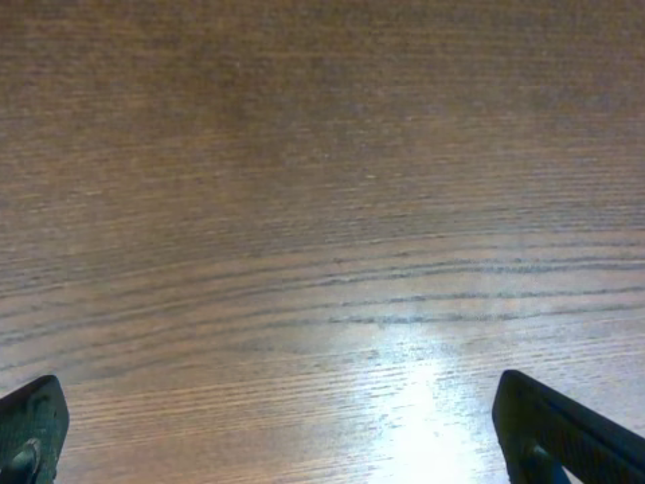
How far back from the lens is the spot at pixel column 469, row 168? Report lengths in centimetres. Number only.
17

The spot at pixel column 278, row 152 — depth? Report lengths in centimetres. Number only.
15

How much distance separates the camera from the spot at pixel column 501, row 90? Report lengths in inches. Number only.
6

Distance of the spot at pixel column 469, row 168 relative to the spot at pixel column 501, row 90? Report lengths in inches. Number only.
1

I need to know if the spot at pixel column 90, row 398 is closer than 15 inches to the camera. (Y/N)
Y

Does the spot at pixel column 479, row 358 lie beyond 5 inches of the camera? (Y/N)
Y

